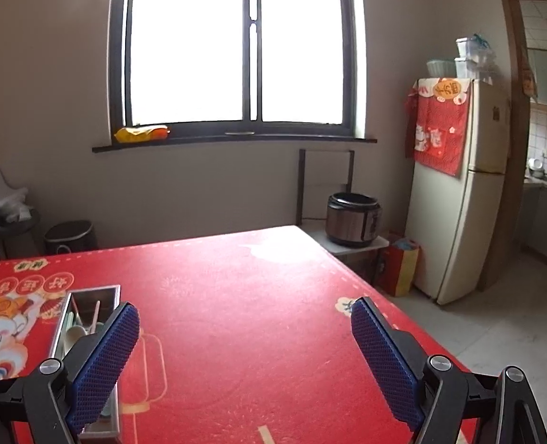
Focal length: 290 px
### Which of the spot at <95, 178> and the spot at <311, 32> is the camera farther from? Answer in a sentence.
The spot at <311, 32> is more distant.

### Figure out whether the spot at <405, 51> or the spot at <22, 134> is nearer the camera. Answer in a sentence.
The spot at <22, 134> is nearer the lens.

### Determine whether the spot at <214, 152> is located at a distance greater than 0.9m from the camera.
Yes.

### i need the depth for the spot at <455, 68>
Use m. Answer in a sentence.
Its depth is about 1.30m.

### Distance of the spot at <187, 113> from the lens? Use m. Tell me briefly.
Close to 1.38m.

### Tell me the distance between the spot at <311, 32> and the spot at <455, 68>. Use m. Tell me briefly.
~0.89m

